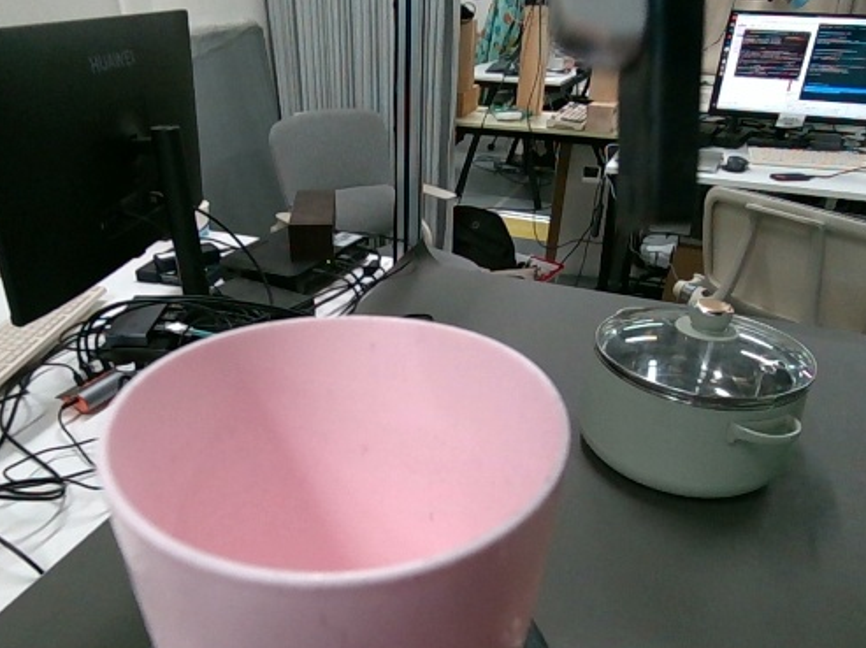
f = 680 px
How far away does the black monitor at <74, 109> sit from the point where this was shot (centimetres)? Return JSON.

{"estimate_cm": 84.0}

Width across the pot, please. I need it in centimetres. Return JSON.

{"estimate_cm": 22.8}

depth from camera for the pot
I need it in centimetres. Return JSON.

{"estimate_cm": 68.5}

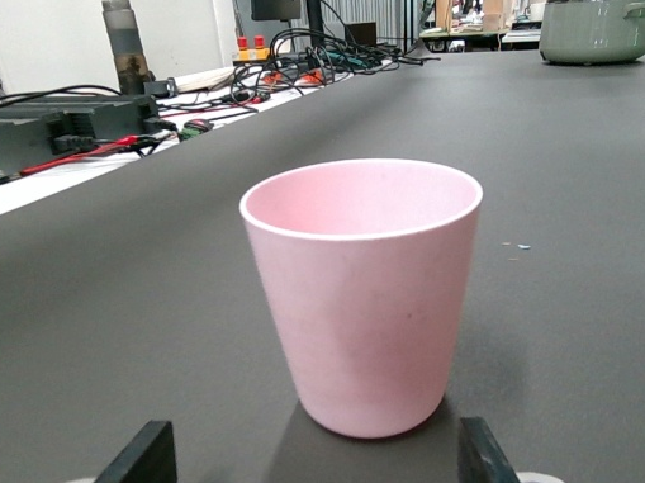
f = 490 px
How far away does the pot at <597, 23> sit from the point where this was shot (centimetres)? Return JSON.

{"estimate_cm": 106.1}

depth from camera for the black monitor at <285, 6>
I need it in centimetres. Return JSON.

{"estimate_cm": 133.9}

